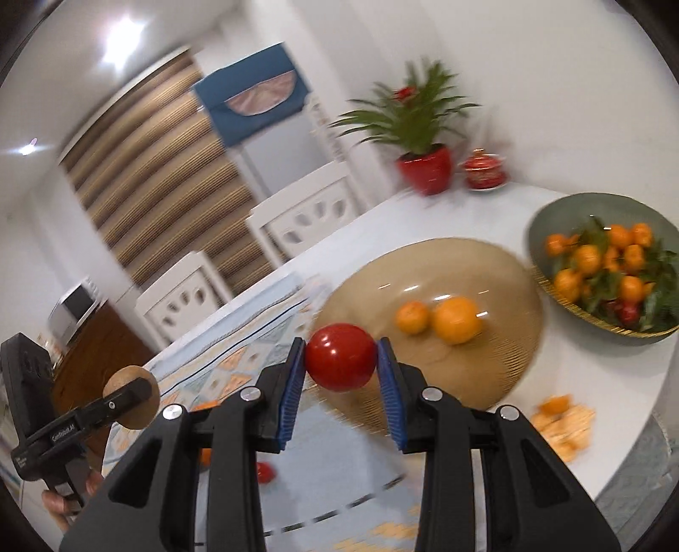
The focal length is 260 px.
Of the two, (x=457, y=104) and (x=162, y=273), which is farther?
(x=162, y=273)

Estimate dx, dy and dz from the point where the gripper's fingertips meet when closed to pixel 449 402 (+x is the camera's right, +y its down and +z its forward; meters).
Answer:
(0.033, 0.002, -0.058)

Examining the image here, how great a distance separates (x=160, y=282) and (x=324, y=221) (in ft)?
1.984

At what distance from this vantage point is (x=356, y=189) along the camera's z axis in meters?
0.803

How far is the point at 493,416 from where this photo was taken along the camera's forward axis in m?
0.067

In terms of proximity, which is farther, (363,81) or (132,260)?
(132,260)

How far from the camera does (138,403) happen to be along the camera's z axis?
141mm

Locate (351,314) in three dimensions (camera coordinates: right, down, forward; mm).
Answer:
(16, 47, 364)

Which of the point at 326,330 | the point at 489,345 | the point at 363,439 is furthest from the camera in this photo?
the point at 489,345

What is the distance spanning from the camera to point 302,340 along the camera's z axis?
11.7cm

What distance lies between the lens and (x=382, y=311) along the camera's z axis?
1.217 feet

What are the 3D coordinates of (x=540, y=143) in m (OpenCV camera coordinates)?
(0.418, -0.284, 0.369)

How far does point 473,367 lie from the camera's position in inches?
9.64

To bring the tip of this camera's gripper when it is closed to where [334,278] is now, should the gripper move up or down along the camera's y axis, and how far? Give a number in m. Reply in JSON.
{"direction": "up", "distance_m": 0.041}

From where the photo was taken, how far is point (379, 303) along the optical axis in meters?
0.373

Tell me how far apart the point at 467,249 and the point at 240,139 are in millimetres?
1080

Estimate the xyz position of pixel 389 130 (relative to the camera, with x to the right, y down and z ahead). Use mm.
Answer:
(119, -361, 553)

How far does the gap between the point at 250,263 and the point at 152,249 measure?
31.50 inches

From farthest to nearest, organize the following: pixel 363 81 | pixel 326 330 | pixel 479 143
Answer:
1. pixel 363 81
2. pixel 479 143
3. pixel 326 330

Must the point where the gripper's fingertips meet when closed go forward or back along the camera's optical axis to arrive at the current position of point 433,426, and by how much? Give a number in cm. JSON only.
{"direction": "back", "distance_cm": 6.3}

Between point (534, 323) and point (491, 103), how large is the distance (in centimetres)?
51.2

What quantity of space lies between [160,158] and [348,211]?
157.5 centimetres

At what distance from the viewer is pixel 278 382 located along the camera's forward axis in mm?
87

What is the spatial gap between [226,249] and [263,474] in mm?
1818

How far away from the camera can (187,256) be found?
2.507ft

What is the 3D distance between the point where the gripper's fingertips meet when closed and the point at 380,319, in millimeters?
244
